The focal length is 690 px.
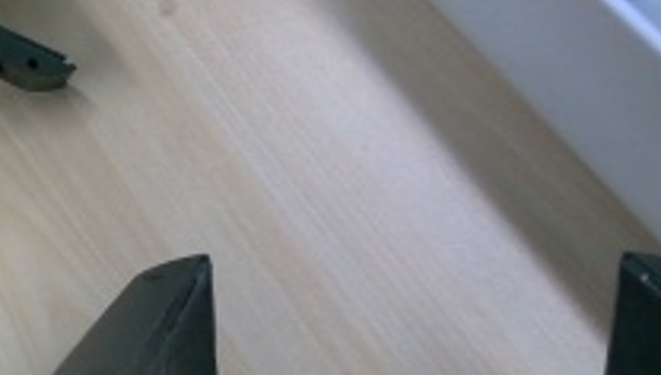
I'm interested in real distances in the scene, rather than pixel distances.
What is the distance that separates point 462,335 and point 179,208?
0.292 ft

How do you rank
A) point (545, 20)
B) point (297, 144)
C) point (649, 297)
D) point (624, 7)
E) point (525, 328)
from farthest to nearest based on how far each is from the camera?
point (297, 144) → point (525, 328) → point (545, 20) → point (624, 7) → point (649, 297)

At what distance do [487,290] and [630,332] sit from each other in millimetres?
86

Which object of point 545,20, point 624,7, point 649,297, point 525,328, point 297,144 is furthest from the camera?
point 297,144

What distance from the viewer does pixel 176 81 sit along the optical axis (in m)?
0.218

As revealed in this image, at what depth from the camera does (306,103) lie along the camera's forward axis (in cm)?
20.6

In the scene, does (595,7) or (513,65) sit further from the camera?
(513,65)

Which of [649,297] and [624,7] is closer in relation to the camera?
[649,297]

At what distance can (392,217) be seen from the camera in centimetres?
18.9

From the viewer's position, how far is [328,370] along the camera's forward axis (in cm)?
17.9

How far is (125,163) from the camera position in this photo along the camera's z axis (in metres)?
0.212

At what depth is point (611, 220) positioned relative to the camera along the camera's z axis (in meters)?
0.176

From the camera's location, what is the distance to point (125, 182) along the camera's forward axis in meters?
0.210

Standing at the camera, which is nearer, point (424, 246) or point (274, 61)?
point (424, 246)

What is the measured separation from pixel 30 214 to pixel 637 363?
0.182 metres

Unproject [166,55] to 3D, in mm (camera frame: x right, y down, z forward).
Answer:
(-51, -40, 222)

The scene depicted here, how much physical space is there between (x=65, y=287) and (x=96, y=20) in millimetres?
88

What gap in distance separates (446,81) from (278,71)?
0.165 ft

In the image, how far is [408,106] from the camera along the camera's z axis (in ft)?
0.652

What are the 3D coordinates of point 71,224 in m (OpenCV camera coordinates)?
(-0.077, 0.011, 0.209)

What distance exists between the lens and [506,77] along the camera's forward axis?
189mm

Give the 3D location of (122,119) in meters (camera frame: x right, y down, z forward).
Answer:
(-0.064, -0.021, 0.218)

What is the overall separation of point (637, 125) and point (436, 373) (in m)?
0.078
